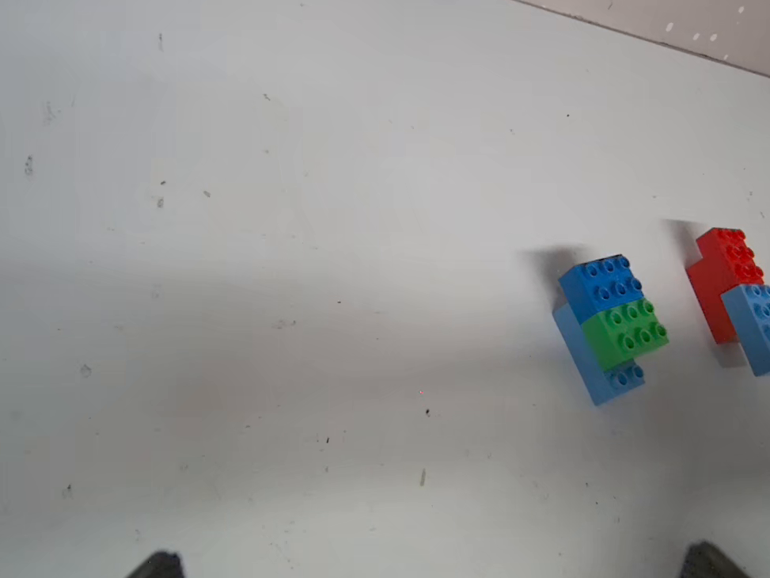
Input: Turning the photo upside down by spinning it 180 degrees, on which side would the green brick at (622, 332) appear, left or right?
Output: left
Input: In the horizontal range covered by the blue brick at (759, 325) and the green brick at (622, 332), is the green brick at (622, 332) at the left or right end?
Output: left
